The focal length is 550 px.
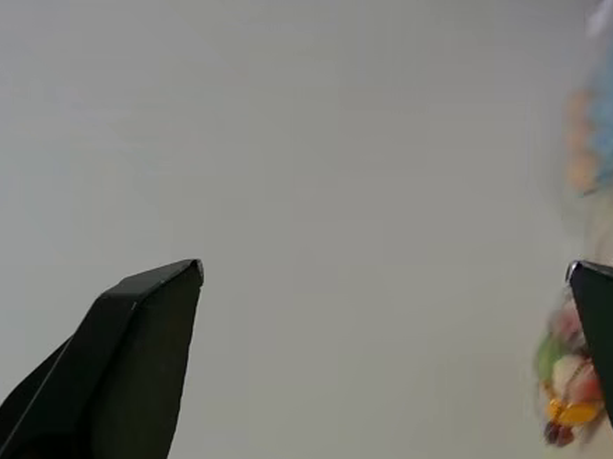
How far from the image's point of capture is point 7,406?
65 mm

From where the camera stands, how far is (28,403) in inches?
2.58

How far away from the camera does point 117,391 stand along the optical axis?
68 millimetres

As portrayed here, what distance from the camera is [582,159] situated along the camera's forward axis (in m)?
0.57

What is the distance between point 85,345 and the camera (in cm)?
7.0

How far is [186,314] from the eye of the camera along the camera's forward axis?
0.10m

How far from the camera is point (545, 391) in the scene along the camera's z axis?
44.6 cm

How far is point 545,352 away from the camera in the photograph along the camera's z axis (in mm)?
460
